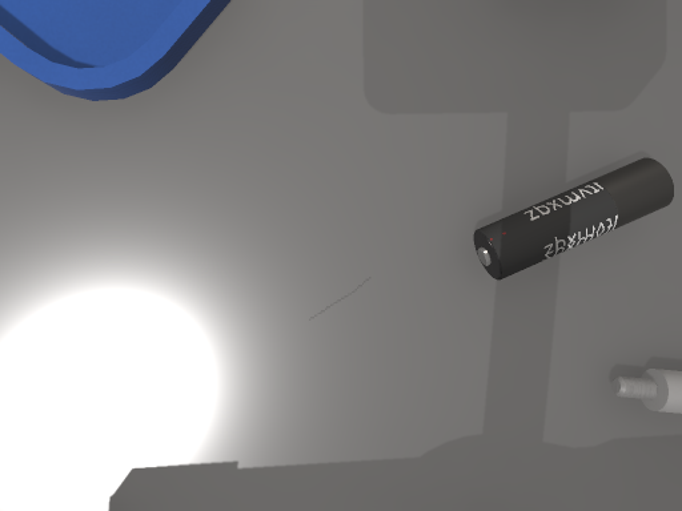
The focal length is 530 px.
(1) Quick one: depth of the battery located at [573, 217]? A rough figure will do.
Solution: 0.13 m or so.
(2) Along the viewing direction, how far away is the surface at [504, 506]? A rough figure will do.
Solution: It's 0.15 m away.
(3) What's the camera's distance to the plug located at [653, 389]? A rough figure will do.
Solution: Approximately 0.14 m.
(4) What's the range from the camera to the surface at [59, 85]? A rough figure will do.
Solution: It's roughly 0.12 m from the lens.
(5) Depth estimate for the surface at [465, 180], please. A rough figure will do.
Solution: About 0.14 m.
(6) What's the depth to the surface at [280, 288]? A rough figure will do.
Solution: Looks like 0.14 m.
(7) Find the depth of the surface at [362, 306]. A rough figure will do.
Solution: Its depth is about 0.14 m.
